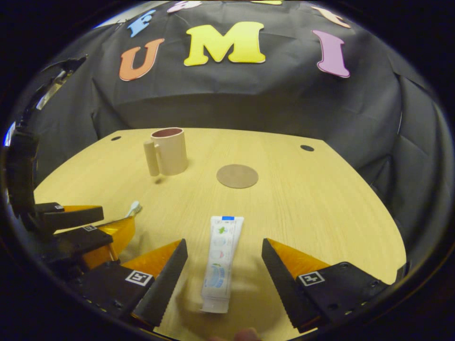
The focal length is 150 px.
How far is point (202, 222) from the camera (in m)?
0.210
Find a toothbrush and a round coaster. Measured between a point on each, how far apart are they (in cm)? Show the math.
Toothbrush: at (134, 209), depth ~ 21.0 cm
Round coaster: at (236, 175), depth ~ 31.6 cm
Difference in the image plane ~ 18.1 cm
Depth difference = 31.6 - 21.0 = 10.6 cm
Distance = sqrt(difference in the image plane**2 + depth difference**2) = sqrt(18.1**2 + 10.6**2) = 21.0 cm
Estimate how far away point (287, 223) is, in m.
0.209
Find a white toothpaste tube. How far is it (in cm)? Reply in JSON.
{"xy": [225, 225], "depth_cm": 19.7}
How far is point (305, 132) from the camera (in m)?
0.563
